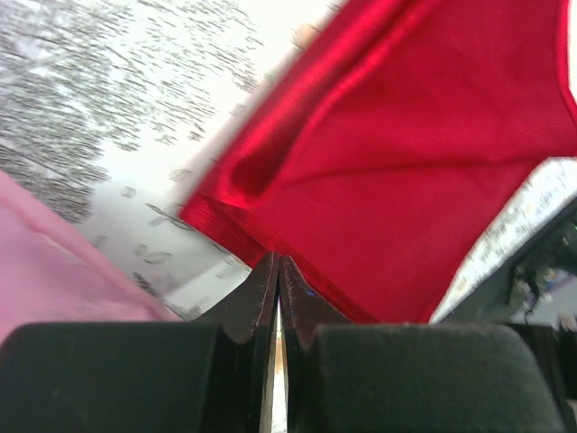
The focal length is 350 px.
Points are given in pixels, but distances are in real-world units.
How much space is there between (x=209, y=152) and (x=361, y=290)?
0.14 metres

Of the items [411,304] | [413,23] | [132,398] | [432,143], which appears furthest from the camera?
[411,304]

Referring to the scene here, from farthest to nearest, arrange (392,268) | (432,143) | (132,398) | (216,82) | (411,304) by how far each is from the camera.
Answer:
(411,304), (392,268), (432,143), (216,82), (132,398)

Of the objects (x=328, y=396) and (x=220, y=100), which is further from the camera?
(x=220, y=100)

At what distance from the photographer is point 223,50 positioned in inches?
4.87

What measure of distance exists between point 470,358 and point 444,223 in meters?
0.24

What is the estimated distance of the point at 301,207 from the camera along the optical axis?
17.5cm

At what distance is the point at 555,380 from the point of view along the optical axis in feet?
0.61

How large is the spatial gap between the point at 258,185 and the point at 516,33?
185 mm

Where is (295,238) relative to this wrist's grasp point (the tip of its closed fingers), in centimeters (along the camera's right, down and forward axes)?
(0.8, -0.8, 3.0)

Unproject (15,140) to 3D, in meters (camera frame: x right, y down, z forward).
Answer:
(-0.078, -0.023, 0.102)

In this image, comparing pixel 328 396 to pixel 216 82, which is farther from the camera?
pixel 216 82

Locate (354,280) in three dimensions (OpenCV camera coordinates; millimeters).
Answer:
(46, 38, 222)

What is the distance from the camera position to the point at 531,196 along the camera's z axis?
32.1 cm

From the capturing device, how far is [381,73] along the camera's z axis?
0.16 meters

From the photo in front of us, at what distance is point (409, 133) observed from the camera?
0.611ft

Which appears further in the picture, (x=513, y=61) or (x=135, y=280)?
(x=513, y=61)

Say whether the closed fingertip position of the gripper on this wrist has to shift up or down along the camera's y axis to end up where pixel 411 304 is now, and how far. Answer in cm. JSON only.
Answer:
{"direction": "down", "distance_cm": 4.7}

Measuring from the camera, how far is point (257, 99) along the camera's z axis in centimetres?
13.8

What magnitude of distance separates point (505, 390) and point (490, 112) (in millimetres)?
240

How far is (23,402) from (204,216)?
11.7 centimetres

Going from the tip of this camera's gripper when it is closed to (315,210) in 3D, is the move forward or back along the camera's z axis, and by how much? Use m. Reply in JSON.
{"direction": "forward", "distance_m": 0.031}

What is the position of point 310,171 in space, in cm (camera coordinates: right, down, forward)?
(1.3, -2.2, 16.2)

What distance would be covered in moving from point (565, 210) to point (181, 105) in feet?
1.45

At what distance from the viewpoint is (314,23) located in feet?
0.45

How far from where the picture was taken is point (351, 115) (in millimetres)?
162

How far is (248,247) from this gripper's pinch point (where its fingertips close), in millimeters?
20
